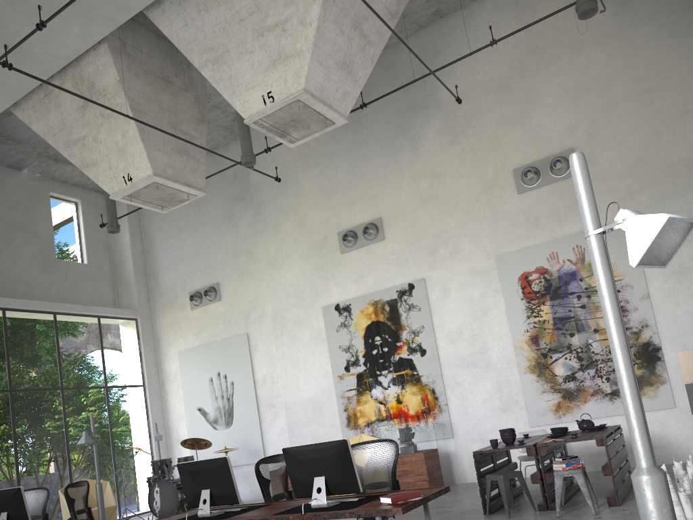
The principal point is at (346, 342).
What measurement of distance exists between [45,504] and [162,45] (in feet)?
26.3

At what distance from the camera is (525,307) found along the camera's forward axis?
1022cm

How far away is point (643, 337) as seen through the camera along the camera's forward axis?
30.4 feet

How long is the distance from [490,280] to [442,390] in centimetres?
216

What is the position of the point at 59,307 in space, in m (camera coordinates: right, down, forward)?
(-6.51, -0.79, 13.47)

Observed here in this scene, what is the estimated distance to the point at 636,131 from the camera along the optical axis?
9416 millimetres

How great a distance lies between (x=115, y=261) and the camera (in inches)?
627

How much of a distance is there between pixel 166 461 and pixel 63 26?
8.21 m

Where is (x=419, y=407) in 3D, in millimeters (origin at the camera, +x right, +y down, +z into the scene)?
(1369, 1227, 11186)

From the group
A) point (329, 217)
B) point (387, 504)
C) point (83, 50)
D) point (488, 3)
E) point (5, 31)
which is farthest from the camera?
point (329, 217)

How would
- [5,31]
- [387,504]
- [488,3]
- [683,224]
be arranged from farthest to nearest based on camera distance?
[683,224], [488,3], [5,31], [387,504]

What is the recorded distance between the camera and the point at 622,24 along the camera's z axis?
31.4 ft

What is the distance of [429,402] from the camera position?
1108cm

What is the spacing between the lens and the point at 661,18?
30.5 ft

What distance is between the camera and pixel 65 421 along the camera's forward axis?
13.1 meters

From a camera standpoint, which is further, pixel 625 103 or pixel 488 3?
pixel 488 3

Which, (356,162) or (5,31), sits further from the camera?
(356,162)

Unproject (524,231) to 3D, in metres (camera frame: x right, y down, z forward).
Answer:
(3.08, -1.93, 10.29)

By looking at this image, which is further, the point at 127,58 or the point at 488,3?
the point at 488,3

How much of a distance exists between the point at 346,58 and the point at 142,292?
930 centimetres

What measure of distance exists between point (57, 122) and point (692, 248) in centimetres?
1054

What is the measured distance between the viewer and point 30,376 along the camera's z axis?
29218 millimetres

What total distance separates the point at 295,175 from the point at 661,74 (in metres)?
7.05
